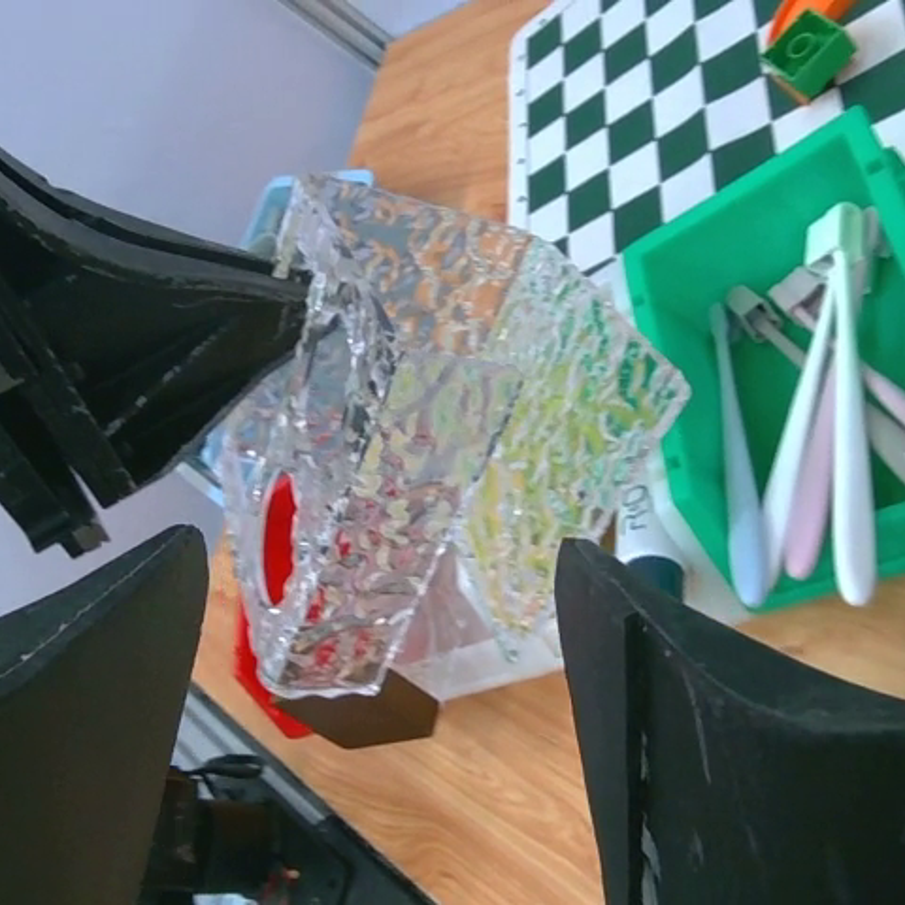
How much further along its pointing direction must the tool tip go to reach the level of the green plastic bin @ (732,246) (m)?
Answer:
about 0.246 m
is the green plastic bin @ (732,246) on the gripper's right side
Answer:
yes
